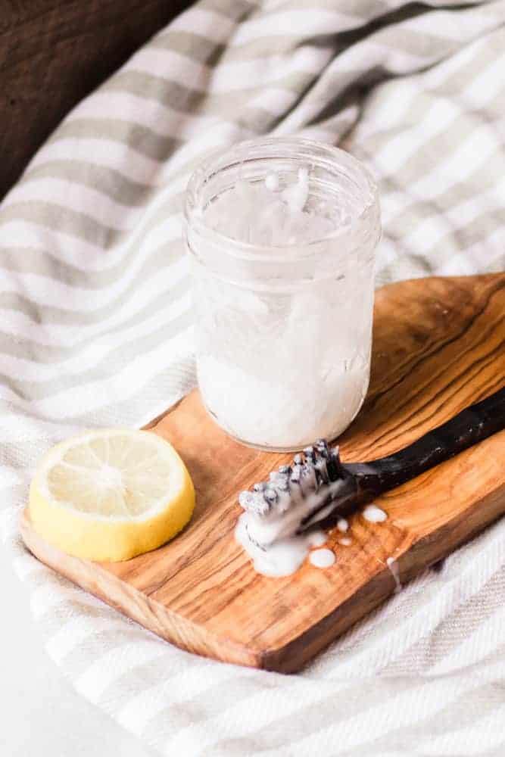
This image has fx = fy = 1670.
How much depth separates the surface at column 235, row 210 from the surface at column 32, row 226?
A: 0.246 metres
B: 0.138 metres
C: 0.436 metres
D: 0.774 metres

B

What's the range from the camera to the jar rim @ column 278, row 153?
A: 1.369 metres
B: 0.633 metres
C: 2.962 metres

B

Depth of the mason jar @ column 282, row 296 from the viewer?
A: 1.290 metres
B: 0.589 metres

B

What's the distance to the surface at column 369, row 593 from the camera position?
A: 0.950 metres
B: 2.584 metres
C: 1.566 metres
D: 0.576 metres

D

Work out how far the mason jar @ column 282, row 296 is from the jar rim @ column 278, row 153.
A: 0.036 metres
B: 0.072 metres

B

How far does the camera sit from the surface at column 18, row 436?
A: 0.658 metres
B: 1.080 metres

A

Compute the norm of the vector from the surface at column 18, row 436 to the surface at column 369, row 593.
A: 0.062 metres
B: 0.164 metres
C: 0.100 metres

B

What's the straight distance from the surface at column 32, row 226 over to the surface at column 235, row 210?
A: 0.167 metres
B: 0.077 metres

A

